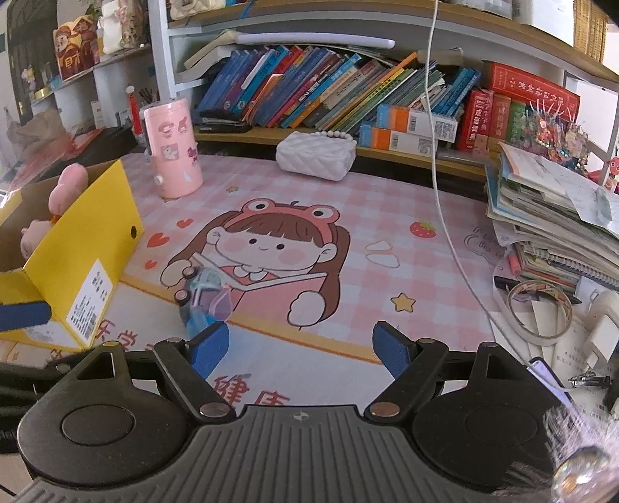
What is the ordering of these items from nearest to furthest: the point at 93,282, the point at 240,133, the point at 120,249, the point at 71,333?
the point at 71,333
the point at 93,282
the point at 120,249
the point at 240,133

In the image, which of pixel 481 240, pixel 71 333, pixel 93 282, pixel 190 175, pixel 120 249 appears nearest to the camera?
pixel 71 333

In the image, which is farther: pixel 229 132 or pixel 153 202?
pixel 229 132

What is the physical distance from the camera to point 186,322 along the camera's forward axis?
0.231 meters

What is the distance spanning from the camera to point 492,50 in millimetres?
390

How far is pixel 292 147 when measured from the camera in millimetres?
453

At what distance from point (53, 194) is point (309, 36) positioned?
488mm

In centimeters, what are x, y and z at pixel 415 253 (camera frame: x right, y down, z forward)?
(13.8, -0.5, 32.6)

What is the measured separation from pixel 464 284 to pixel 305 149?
311 millimetres

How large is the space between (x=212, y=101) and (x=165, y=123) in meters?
0.288

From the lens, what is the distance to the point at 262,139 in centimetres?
55.4

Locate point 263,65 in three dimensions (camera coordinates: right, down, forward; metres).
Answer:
(-0.075, -0.401, 0.504)

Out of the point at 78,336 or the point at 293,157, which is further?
the point at 293,157

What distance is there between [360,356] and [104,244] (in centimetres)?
29.3

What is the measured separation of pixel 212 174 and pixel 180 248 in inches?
8.51

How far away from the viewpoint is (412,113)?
1.380ft

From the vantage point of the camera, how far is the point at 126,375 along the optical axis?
64 mm

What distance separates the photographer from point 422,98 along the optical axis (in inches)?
17.26

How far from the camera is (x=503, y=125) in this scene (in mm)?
433

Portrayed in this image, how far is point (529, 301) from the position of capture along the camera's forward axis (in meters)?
0.247

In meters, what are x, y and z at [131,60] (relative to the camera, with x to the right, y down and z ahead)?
(-0.592, -0.698, 0.713)

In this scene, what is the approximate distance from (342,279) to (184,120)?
1.092 feet

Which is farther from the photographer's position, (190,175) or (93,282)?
(190,175)
